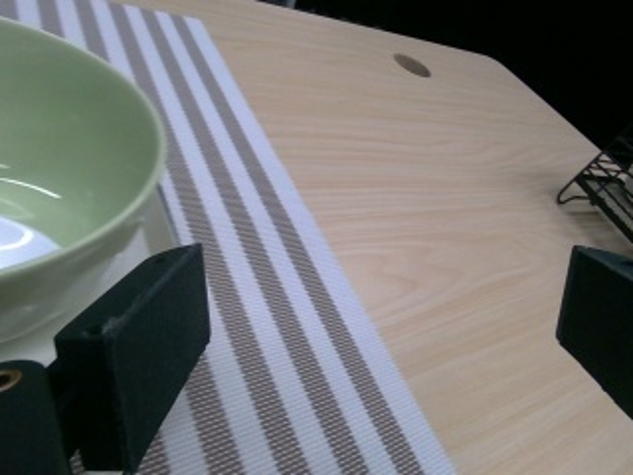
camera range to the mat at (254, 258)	8.6 inches
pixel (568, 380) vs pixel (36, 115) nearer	pixel (36, 115)
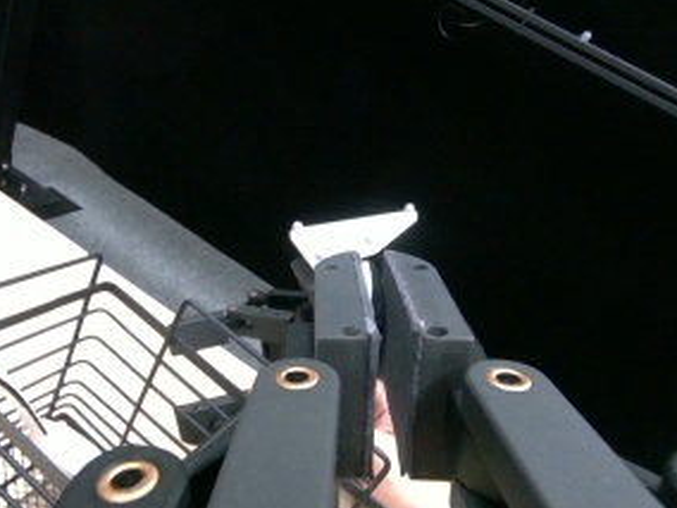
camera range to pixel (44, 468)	6.4 inches
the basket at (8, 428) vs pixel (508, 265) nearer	the basket at (8, 428)
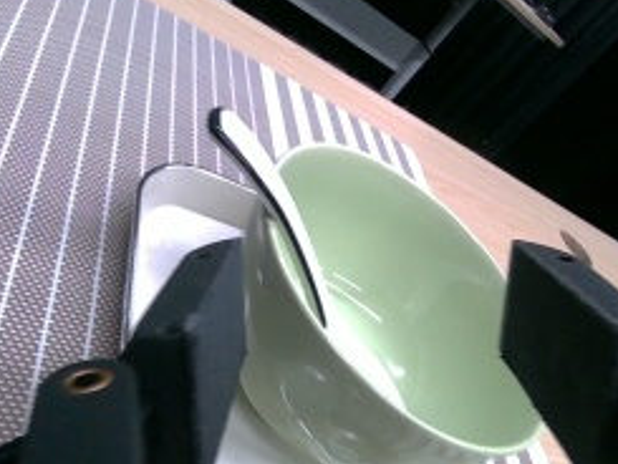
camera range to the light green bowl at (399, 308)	9.5 inches
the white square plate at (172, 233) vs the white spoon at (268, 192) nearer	the white spoon
